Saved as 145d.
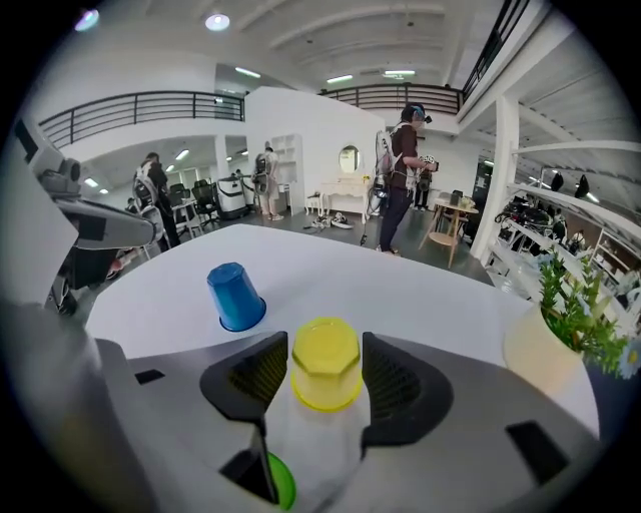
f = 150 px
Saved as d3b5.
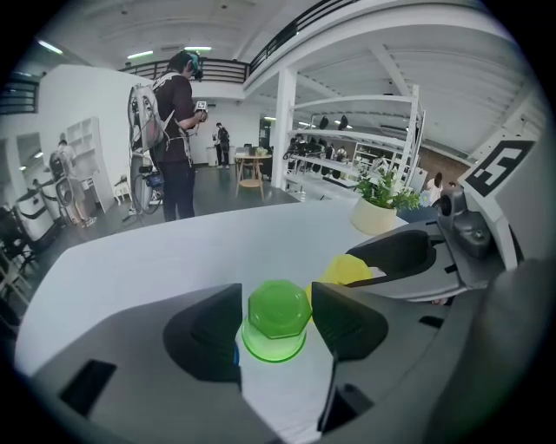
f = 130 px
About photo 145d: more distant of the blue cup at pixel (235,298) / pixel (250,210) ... Pixel (250,210).
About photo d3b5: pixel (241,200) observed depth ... 2.19 meters.
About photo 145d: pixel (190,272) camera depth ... 0.30 meters.
